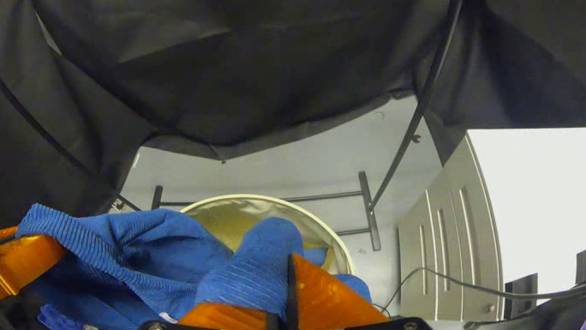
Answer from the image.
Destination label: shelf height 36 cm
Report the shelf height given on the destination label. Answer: The shelf height on the label is 36 cm.
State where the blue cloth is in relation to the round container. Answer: The blue cloth is partly in the round container.
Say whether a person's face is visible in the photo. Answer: No, there isn't one.
In terms of distance from the camera, does the surface at (455, 52) exceed the white cabinet @ (460, 247)? Yes or no? Answer: Yes
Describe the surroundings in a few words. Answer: A space enclosed by black fabric
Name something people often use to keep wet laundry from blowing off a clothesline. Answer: Clothes pegs
